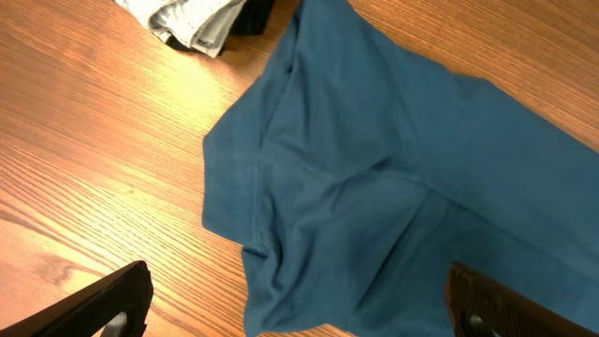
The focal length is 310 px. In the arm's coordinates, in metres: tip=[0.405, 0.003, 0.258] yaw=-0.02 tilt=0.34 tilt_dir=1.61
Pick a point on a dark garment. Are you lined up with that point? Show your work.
Dark garment: at (389, 173)
Spot straight below the gripper: (304, 171)
Offset right in the image ≈ 0.102 m
Offset up in the image ≈ -0.002 m
Image right, in the arm's axes = (cos(yaw), sin(yaw)) = (cos(-0.02), sin(-0.02)) = (1.000, -0.020)
Image up, in the arm's axes = (-sin(yaw), cos(yaw)) = (0.020, 1.000)
Move = offset right × image right + offset up × image up = 0.102 × (1.000, -0.020) + (-0.002) × (0.020, 1.000) = (0.102, -0.004) m
Goal = tip + move = (0.405, 0.003) + (0.102, -0.004) = (0.507, -0.001) m
Distance to move = √(0.102² + (-0.004)²) = 0.102 m
Lined up (within 0.02 m)? 0.102 ≥ 0.02, so no
